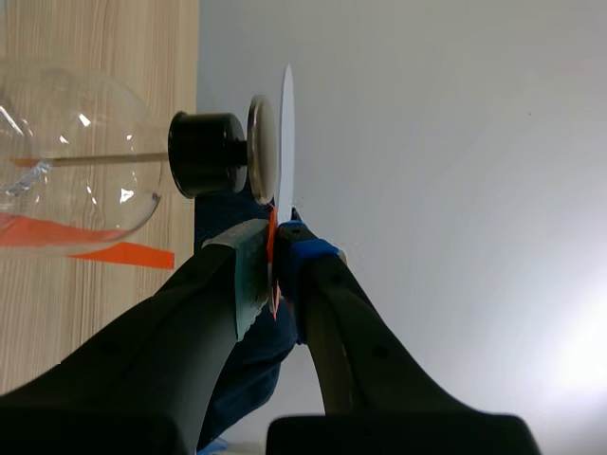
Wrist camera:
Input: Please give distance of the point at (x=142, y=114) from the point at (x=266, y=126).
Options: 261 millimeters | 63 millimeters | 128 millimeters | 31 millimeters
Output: 261 millimeters
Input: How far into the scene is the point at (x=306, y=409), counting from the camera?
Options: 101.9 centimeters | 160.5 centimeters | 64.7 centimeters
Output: 160.5 centimeters
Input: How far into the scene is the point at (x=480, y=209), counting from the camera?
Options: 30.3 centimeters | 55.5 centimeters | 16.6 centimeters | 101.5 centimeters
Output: 101.5 centimeters
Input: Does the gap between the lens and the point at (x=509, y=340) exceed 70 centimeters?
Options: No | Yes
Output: Yes
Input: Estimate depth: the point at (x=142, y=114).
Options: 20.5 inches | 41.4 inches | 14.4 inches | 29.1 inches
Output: 14.4 inches
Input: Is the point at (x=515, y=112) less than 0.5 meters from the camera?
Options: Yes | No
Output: No
